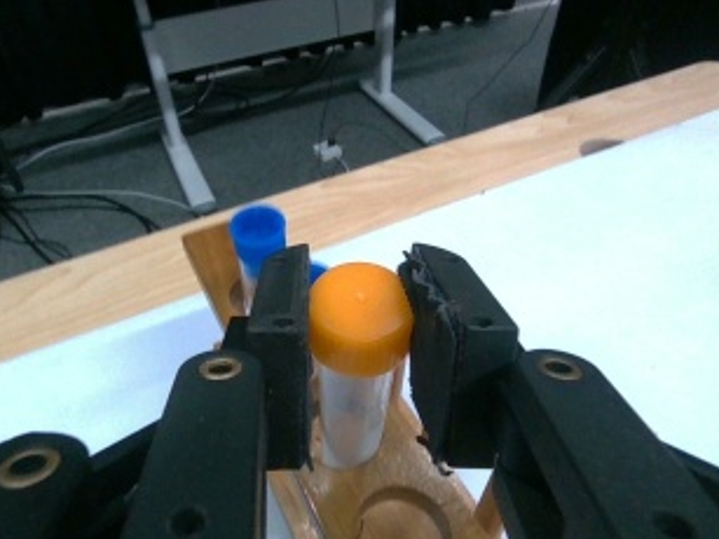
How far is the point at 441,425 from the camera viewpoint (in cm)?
8.3

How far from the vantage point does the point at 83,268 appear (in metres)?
0.337

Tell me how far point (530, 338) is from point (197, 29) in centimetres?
147.1

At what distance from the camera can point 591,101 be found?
1.698 ft

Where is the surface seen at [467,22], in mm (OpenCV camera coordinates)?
(488, -1136, 2391)

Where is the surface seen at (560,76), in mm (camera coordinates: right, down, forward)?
(554, -537, 1467)

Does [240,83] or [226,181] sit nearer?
[226,181]

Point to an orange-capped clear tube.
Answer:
(354, 326)

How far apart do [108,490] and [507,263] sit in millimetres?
284

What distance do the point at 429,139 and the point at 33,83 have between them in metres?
1.370

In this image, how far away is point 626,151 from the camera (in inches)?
16.22

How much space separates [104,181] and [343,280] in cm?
159.8

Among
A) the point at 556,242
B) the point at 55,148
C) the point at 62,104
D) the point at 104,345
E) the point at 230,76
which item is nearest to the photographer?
the point at 104,345

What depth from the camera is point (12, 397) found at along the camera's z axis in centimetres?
24.1

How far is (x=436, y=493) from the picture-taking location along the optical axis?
127 millimetres

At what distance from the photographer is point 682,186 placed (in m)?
0.377

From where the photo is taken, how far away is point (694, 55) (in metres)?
1.247

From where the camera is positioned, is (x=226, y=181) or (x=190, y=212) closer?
(x=190, y=212)
